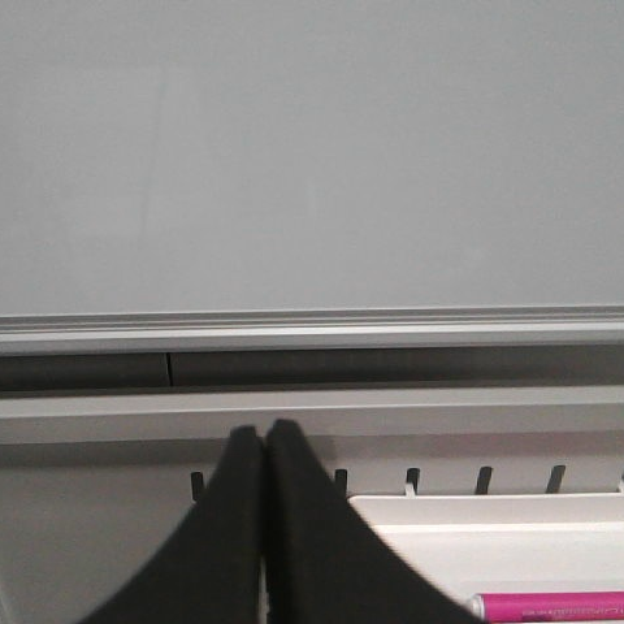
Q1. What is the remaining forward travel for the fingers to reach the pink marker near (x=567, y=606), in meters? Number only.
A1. 0.152

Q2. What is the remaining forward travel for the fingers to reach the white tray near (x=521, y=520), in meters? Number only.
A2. 0.203

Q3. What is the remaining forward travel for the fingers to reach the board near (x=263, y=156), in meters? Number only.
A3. 0.162

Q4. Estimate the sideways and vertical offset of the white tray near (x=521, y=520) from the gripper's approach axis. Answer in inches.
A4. 5.9 to the right, then 7.1 down

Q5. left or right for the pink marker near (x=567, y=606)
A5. right

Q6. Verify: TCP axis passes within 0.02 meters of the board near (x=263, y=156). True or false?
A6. false

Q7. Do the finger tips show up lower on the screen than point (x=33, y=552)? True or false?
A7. false

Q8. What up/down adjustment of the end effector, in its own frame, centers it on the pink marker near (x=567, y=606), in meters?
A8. 0.192 down

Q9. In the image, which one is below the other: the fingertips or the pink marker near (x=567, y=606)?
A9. the pink marker near (x=567, y=606)

